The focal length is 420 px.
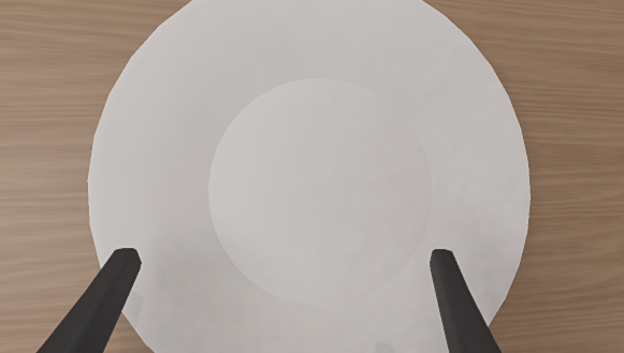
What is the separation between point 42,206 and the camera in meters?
0.151

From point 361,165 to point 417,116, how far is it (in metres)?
0.031

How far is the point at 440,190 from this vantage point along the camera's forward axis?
0.561 ft

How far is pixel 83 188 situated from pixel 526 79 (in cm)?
18.8

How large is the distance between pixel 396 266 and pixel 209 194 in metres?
0.078

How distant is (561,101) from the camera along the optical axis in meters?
0.191

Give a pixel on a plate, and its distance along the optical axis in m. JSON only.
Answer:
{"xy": [307, 189], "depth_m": 0.163}

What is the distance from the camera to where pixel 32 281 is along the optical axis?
0.149m

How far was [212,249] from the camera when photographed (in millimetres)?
154

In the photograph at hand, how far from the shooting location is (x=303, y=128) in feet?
0.540

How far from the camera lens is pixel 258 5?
5.96 inches

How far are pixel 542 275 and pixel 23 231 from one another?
208mm

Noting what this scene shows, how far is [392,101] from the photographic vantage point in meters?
0.171

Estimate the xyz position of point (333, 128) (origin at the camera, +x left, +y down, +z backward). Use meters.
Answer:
(-0.009, -0.019, -0.167)

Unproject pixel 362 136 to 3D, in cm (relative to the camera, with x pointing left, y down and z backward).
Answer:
(-2.1, -1.6, -16.8)
